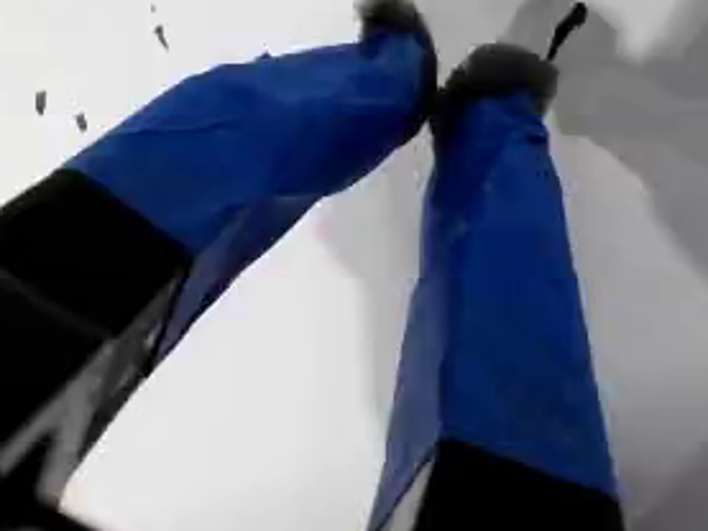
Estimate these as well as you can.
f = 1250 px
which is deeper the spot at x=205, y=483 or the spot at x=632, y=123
spot at x=205, y=483
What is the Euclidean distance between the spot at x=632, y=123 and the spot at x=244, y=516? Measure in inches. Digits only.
4.5
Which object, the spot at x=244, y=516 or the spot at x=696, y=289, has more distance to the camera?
spot at x=244, y=516
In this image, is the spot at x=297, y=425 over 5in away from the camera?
yes
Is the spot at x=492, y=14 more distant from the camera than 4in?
yes
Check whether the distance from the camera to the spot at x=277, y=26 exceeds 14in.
no
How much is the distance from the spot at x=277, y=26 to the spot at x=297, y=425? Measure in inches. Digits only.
2.9
